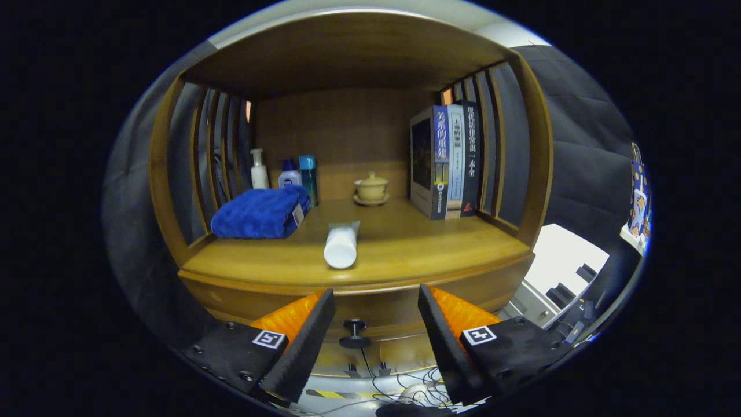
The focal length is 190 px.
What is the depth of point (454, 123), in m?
0.290
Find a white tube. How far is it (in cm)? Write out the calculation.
Pixel: (341, 244)
Opposite edges: (325, 242), (356, 245)
Span in the image = √((356 - 325)² + (245 - 242)²) = 31 px
True span ≈ 3.6 cm
Distance = focal length · true span / span in the image = 190 · 3.6 / 31 = 22.1 cm
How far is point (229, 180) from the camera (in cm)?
33.5
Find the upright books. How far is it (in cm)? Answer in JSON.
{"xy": [446, 161], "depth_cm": 31.7}
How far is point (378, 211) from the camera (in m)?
0.433
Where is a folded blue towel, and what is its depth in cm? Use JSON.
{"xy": [261, 212], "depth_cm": 28.6}
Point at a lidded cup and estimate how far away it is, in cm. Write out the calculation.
Pixel: (371, 188)
Opposite edges: (355, 189), (386, 189)
Span in the image = 386 - 355 = 31 px
True span ≈ 7.6 cm
Distance = focal length · true span / span in the image = 190 · 7.6 / 31 = 46.6 cm
